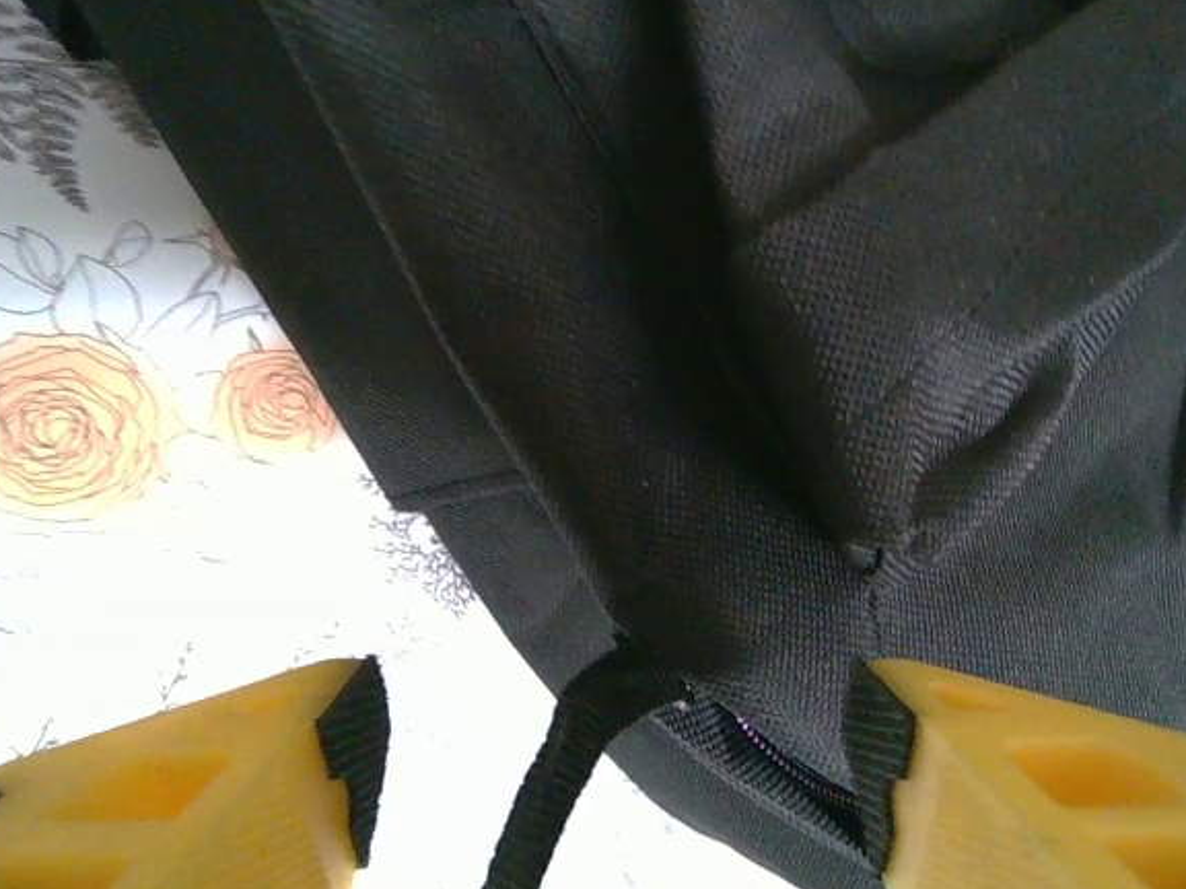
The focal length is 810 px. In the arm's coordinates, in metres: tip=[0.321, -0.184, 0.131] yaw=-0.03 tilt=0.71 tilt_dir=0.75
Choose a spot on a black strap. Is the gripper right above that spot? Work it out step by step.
Black strap: pixel (559, 795)
Going straight down, the gripper lands at: (595, 684)
Offset right in the picture ≈ -0.008 m
Offset up in the picture ≈ -0.010 m
Picture right, in the arm's axes = (cos(yaw), sin(yaw)) = (cos(-0.03), sin(-0.03)) = (1.000, -0.030)
Picture up, in the arm's axes = (-sin(yaw), cos(yaw)) = (0.030, 1.000)
Move = offset right × picture right + offset up × picture up = -0.008 × (1.000, -0.030) + (-0.010) × (0.030, 1.000) = (-0.008, -0.010) m
Target = tip + move = (0.321, -0.184) + (-0.008, -0.010) = (0.313, -0.194) m
Distance to move = √((-0.008)² + (-0.010)²) = 0.013 m
Lined up (within 0.02 m)? 0.013 < 0.02, so yes
